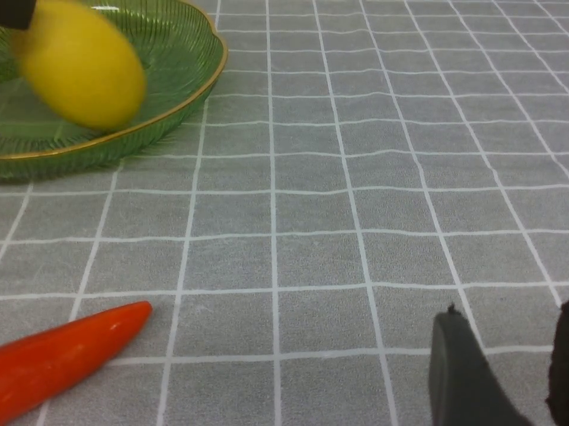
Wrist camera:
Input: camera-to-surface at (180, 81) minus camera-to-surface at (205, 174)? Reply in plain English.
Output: Subtracting the depth of the surface at (205, 174) from that of the surface at (180, 81) gives 72 mm.
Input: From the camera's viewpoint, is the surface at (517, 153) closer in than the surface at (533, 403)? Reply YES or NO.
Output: NO
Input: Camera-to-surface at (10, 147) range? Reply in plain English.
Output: The z-distance from the camera to the surface at (10, 147) is 357 mm.
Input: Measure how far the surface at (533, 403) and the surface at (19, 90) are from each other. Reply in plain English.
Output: The 3D distance between the surface at (533, 403) and the surface at (19, 90) comes to 394 mm.
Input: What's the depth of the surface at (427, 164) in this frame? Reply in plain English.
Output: The surface at (427, 164) sits 348 mm from the camera.
